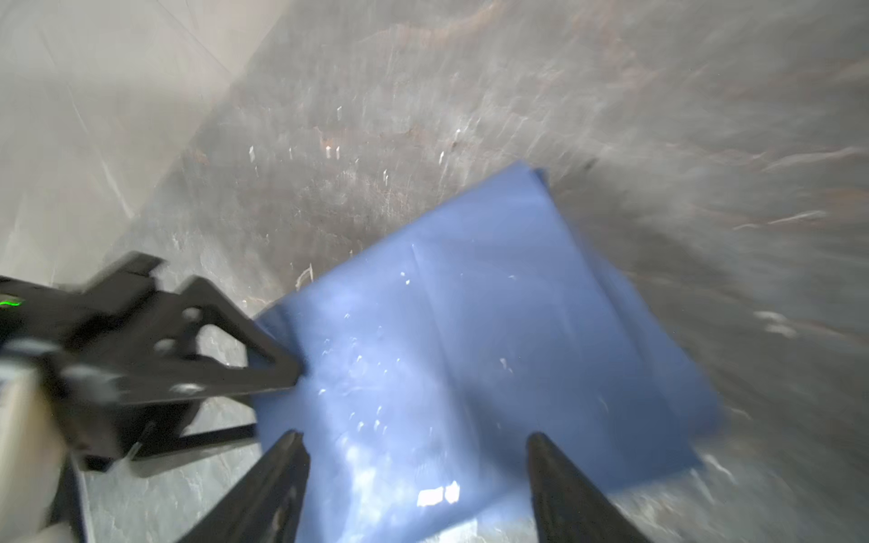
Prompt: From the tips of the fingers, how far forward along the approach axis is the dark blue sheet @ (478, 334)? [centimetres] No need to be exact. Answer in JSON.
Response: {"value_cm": 5}

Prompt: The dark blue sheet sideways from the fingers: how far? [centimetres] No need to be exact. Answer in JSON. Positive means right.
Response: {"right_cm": 3}

